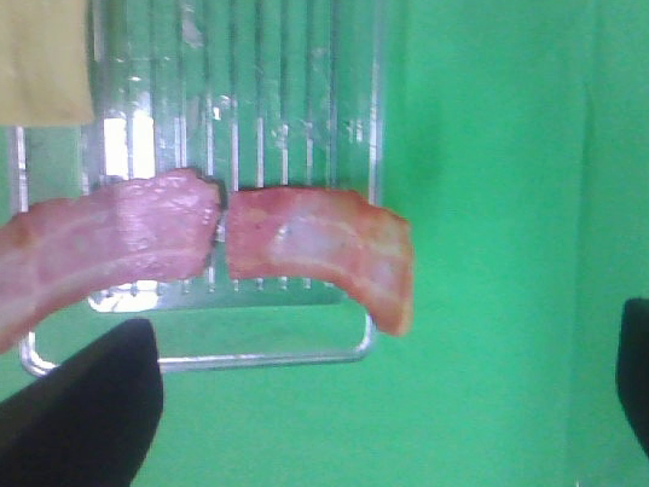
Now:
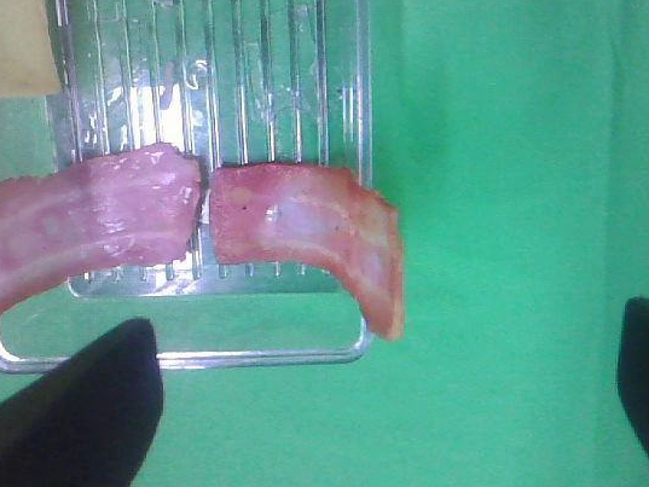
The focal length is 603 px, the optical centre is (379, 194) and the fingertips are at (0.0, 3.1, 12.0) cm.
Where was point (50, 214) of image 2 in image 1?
[80, 233]
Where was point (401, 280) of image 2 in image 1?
[412, 283]
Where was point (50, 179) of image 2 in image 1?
[81, 201]
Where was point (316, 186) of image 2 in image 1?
[324, 207]
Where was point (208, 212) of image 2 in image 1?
[224, 231]
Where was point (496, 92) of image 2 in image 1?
[484, 125]
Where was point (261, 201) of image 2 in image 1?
[274, 221]
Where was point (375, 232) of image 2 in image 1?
[387, 244]
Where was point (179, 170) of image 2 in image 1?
[200, 193]
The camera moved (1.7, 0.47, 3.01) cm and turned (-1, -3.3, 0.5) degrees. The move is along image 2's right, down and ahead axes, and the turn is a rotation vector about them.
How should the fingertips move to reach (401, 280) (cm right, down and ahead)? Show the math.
In image 1: (412, 283)
Lens distortion: small
Corrected for the turn = (412, 283) rotated by (1, 3.3, -0.5) degrees = (448, 272)
Shift in x = 448 - 401 = 47 px
Pixels from centre = 448 - 379 = 69 px
Depth = (focal length × move right - pixels from centre × move ahead) / shift = (603 × 1.7 - 69 × 3.01) / 47 = (1025.1 - 207.69) / 47 = 817.41 / 47 = 17.4 cm
Right of the camera = (x - centre x) × depth / focal length = (401 - 379) × 17.4 / 603 = 0.6 cm
Down from the camera = (y - centre y) × depth / focal length = (280 - 194) × 17.4 / 603 = 2.5 cm
From the fingertips = (right, down, depth) - fingertips = (0.6, 2.5, 17.4) - (0.0, 3.1, 12.0) = (0.6, -0.6, 5.4) cm
If I closed now, would that point be between the fingertips? no
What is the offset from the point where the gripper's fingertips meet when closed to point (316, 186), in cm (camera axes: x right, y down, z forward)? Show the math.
In image 1: (324, 207)
Lens distortion: small
Corrected for the turn = (324, 207) rotated by (1, 3.3, -0.5) degrees = (359, 197)
Shift in x = 359 - 316 = 43 px
Pixels from centre = 359 - 379 = -20 px
Depth = (focal length × move right - pixels from centre × move ahead) / shift = (603 × 1.7 - (-20) × 3.01) / 43 = (1025.1 - (-60.2)) / 43 = 1085.3 / 43 = 25.2 cm
Right of the camera = (x - centre x) × depth / focal length = (316 - 379) × 25.2 / 603 = -2.6 cm
Down from the camera = (y - centre y) × depth / focal length = (186 - 194) × 25.2 / 603 = -0.3 cm
From the fingertips = (right, down, depth) - fingertips = (-2.6, -0.3, 25.2) - (0.0, 3.1, 12.0) = (-2.6, -3.4, 13.2) cm
If I closed now, would that point be between the fingertips? no
